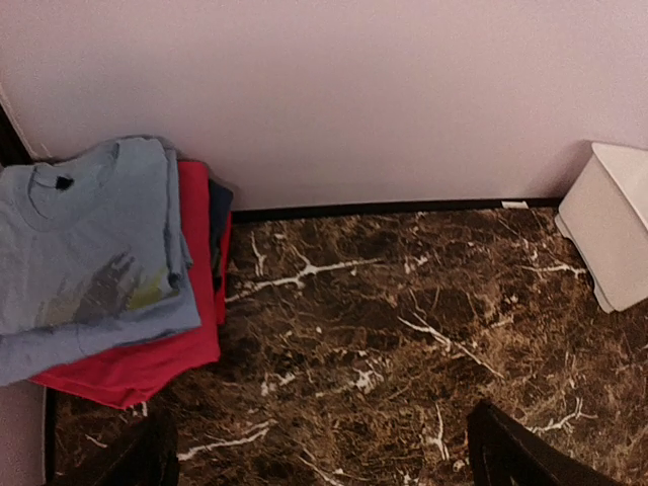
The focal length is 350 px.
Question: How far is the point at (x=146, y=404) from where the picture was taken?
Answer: ~34.6 centimeters.

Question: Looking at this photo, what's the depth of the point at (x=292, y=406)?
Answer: ~36.4 centimeters.

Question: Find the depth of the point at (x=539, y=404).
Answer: ~37.1 centimeters.

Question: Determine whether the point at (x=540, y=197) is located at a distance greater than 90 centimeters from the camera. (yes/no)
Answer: No.

